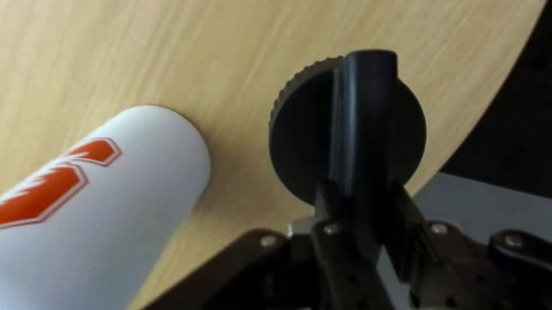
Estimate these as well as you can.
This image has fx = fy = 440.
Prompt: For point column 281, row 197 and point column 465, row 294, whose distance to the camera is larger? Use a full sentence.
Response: In this photo, of point column 281, row 197 and point column 465, row 294, the more distant one is point column 281, row 197.

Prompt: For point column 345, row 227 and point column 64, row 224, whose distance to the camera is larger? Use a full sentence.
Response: In this photo, of point column 345, row 227 and point column 64, row 224, the more distant one is point column 64, row 224.

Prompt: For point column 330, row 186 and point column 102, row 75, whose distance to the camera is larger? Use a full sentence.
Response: In this photo, of point column 330, row 186 and point column 102, row 75, the more distant one is point column 102, row 75.

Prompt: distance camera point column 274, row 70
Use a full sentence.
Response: In camera coordinates, point column 274, row 70 has a depth of 31.5 cm.

